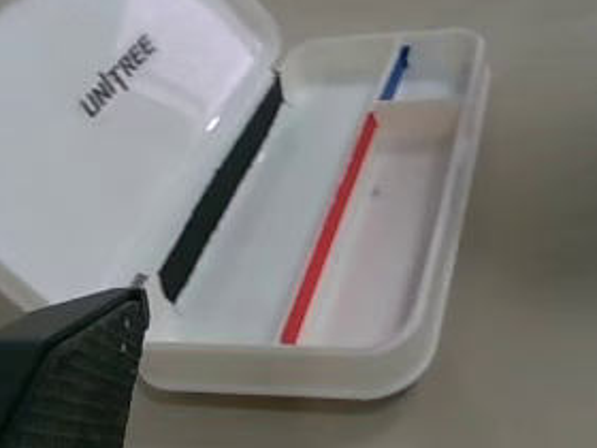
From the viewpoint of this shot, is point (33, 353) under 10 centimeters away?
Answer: yes
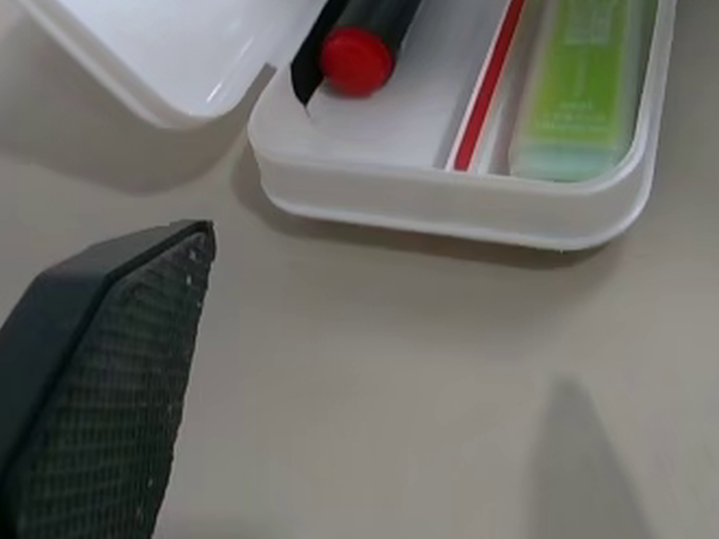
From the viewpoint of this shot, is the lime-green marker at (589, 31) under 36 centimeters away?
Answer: yes
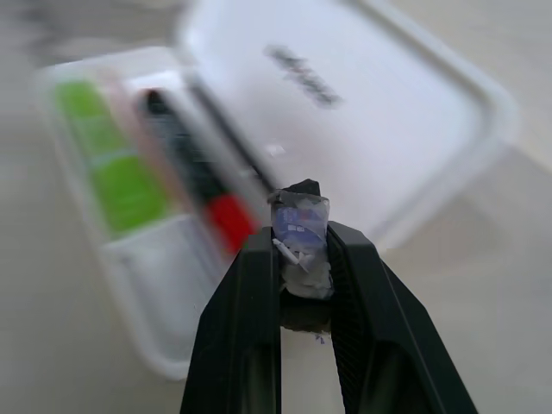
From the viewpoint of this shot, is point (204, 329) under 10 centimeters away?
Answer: yes
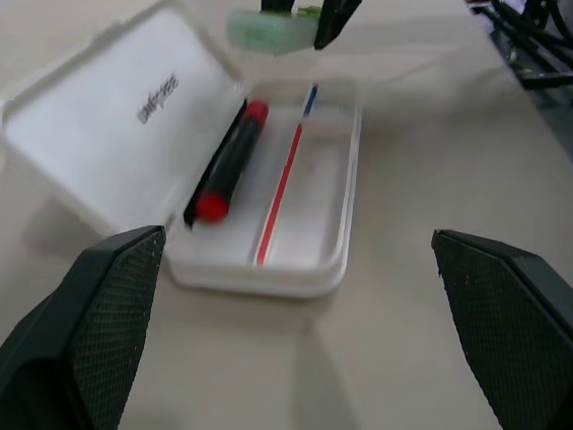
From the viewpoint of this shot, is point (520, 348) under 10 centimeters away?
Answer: yes
